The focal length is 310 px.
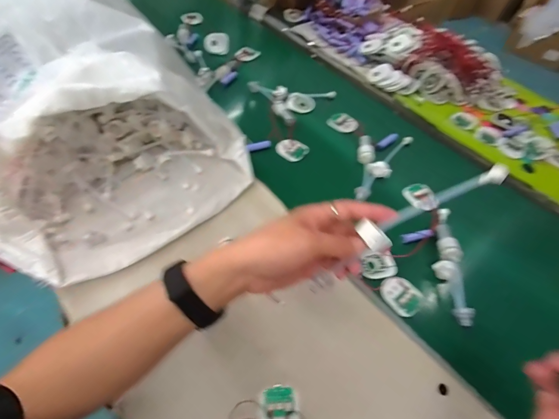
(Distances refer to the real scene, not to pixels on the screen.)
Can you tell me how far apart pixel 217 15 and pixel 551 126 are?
1.056 meters

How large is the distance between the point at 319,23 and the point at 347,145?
0.480 meters

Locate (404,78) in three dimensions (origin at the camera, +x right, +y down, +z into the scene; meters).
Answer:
(0.304, -0.319, 0.750)

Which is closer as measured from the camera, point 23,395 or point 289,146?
point 23,395

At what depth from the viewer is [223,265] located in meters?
0.271

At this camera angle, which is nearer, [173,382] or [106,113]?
[173,382]

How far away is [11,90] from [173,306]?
1.367ft

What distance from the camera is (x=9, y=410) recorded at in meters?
0.251

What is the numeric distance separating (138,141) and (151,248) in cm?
21.5

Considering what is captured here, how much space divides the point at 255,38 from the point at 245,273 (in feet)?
3.322

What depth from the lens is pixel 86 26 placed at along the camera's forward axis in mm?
435

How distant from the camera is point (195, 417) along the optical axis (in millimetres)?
351

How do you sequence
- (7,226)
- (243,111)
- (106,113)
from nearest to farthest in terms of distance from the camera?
1. (7,226)
2. (106,113)
3. (243,111)

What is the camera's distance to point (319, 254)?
277 millimetres

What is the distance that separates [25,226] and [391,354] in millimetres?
528

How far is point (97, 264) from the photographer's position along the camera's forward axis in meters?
0.436

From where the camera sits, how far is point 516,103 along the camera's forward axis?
30.73 inches

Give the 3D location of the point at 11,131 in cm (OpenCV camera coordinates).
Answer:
(-30.9, -9.0, 35.4)

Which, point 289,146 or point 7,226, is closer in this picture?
point 7,226

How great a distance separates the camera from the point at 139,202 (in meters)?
0.523

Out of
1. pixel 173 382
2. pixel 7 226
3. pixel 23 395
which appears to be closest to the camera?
pixel 23 395

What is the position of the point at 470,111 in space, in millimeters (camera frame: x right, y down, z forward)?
(469, -242, 756)

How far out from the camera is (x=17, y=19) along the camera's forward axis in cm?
41.0
